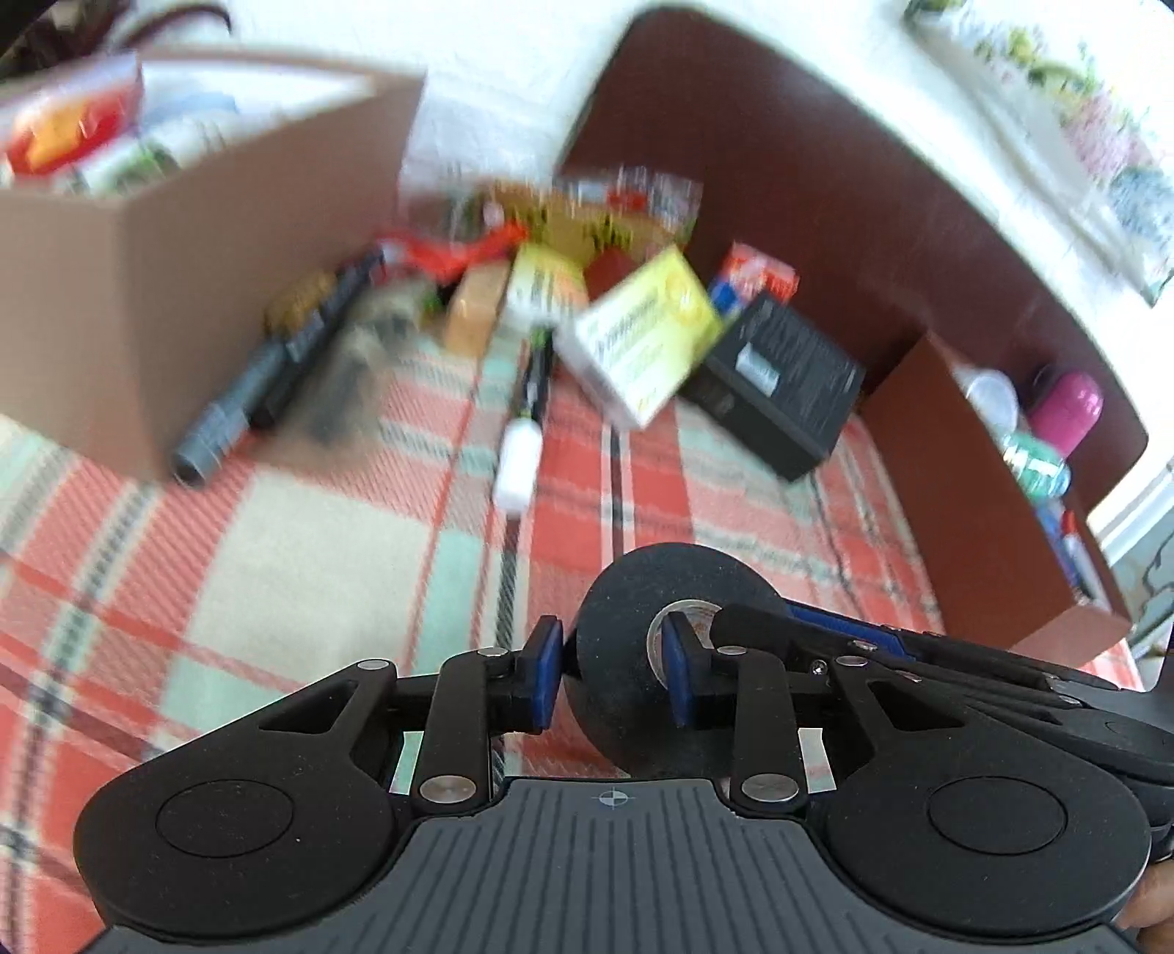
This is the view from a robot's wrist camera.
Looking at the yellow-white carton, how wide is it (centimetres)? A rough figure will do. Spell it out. Seven centimetres
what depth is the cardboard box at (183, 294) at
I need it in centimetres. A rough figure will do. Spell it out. Thirteen centimetres
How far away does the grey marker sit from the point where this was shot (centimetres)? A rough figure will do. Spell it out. Nineteen centimetres
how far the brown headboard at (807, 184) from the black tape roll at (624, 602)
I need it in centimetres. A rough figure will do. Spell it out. Thirty-seven centimetres
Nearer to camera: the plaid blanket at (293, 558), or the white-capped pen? The plaid blanket
